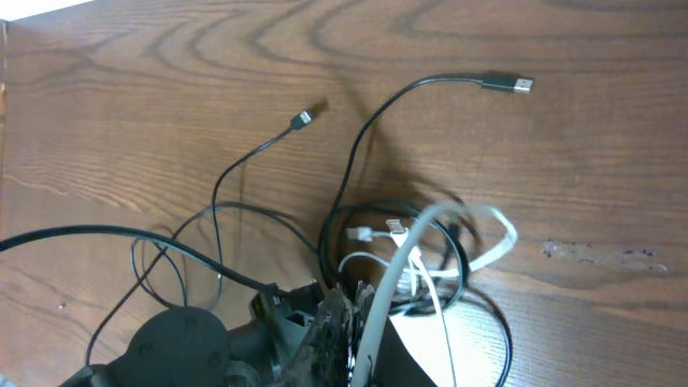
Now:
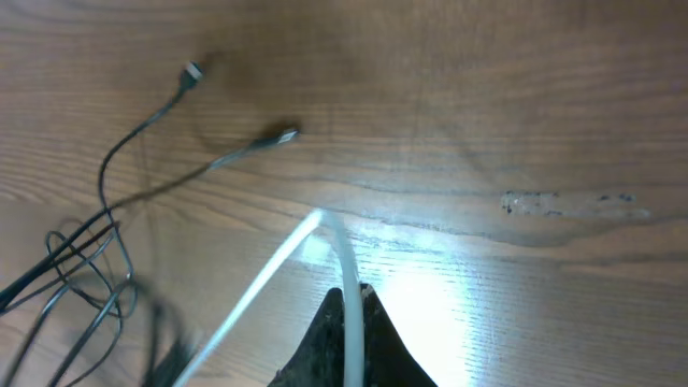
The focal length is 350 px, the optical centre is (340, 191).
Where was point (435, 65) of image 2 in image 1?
[496, 136]
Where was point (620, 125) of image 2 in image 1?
[642, 195]
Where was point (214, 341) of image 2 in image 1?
hidden
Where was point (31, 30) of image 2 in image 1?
[173, 79]
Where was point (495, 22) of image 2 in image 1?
[544, 111]
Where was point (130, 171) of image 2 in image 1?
[226, 193]
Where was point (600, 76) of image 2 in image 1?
[625, 158]
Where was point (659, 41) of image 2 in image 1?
[669, 137]
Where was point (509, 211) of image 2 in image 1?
[548, 255]
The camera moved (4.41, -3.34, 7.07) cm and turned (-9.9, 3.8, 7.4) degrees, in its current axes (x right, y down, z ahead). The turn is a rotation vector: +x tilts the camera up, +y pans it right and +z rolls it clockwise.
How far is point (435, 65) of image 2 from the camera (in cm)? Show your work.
Same point in image 1: (496, 136)
Lens distortion: small
Corrected for the turn = (496, 136) rotated by (9.9, -3.8, -7.4) degrees = (463, 55)
Disparity in x = 463 - 435 = 28 px
Pixels from centre = 463 - 340 = 123 px
Depth = (focal length * move right - pixels from centre * move ahead) / disparity = (350 * 4.41 - 123 * 7.07) / 28 = (1543.5 - 869.61) / 28 = 673.89 / 28 = 24.1 cm
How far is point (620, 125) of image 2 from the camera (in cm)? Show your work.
Same point in image 1: (642, 195)
Lens distortion: small
Corrected for the turn = (642, 195) rotated by (9.9, -3.8, -7.4) degrees = (604, 99)
Disparity in y = 99 - 125 = -26 px
Pixels from centre = 99 - 191 = -92 px
Depth = (focal length * move down - pixels from centre * move ahead) / disparity = (350 * (-3.34) - (-92) * 7.07) / (-26) = (-1169 - (-650.44)) / (-26) = -518.56 / (-26) = 19.9 cm
